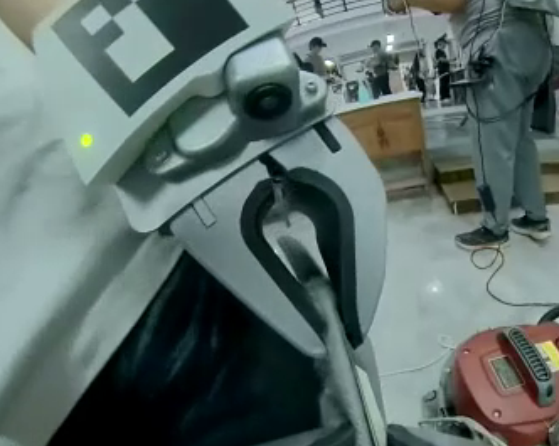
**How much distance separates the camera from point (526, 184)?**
Estimated at 95.7 cm.

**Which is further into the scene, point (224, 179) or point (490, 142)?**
Point (490, 142) is farther.

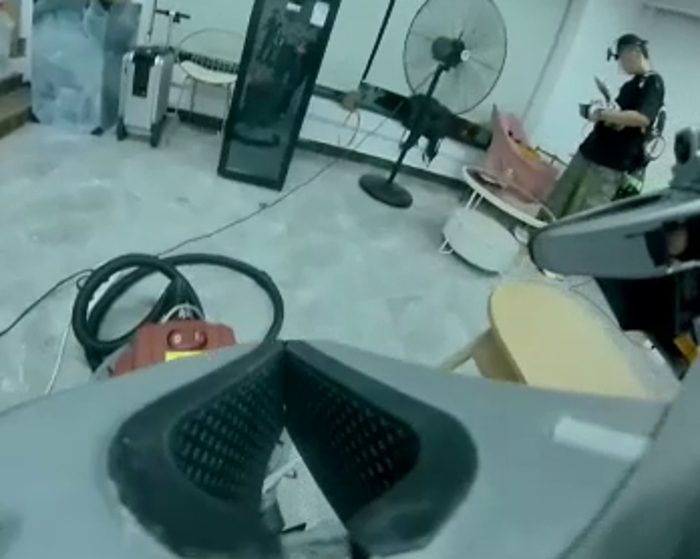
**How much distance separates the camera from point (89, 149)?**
Estimated at 115.9 cm.

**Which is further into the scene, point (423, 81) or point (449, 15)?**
Point (423, 81) is farther.

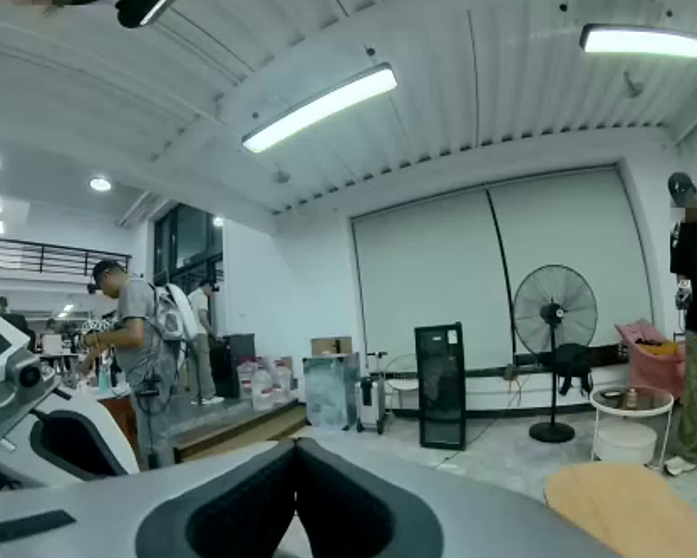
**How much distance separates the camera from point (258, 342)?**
Estimated at 371.5 cm.

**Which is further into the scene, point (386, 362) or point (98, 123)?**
Point (386, 362) is farther.

